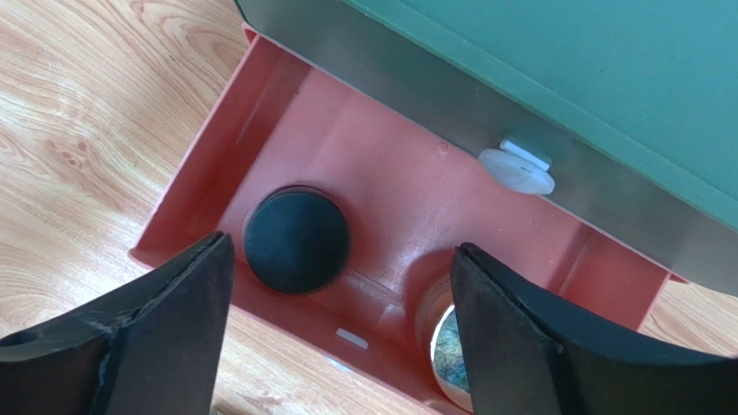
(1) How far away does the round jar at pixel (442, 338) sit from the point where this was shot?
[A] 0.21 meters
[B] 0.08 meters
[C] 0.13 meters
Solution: A
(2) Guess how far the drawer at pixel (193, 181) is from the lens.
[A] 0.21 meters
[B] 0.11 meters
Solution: A
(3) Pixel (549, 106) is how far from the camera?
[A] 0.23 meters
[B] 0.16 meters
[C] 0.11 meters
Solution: C
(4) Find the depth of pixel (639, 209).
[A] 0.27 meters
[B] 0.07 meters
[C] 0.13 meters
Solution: C
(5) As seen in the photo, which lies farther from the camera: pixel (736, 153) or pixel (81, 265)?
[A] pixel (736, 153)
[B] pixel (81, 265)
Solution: B
